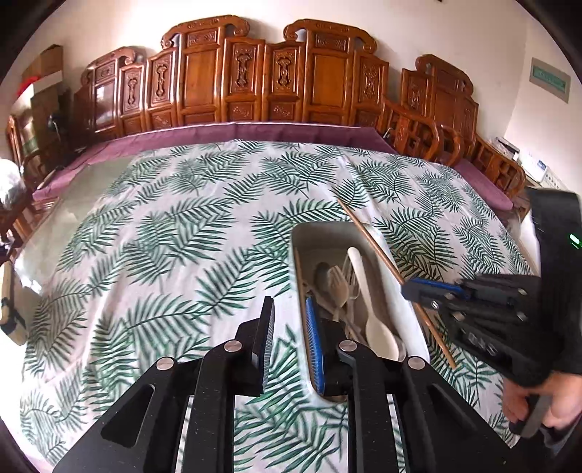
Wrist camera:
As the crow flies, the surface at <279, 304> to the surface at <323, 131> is 39 inches.
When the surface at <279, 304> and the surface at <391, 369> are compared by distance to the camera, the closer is the surface at <391, 369>.
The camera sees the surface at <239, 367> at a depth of 3 inches.
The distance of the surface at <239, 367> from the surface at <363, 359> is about 2 inches.
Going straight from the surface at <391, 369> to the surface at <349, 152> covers 24 inches.
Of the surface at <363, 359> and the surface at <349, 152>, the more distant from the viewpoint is the surface at <349, 152>.
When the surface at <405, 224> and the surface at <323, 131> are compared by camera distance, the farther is the surface at <323, 131>.
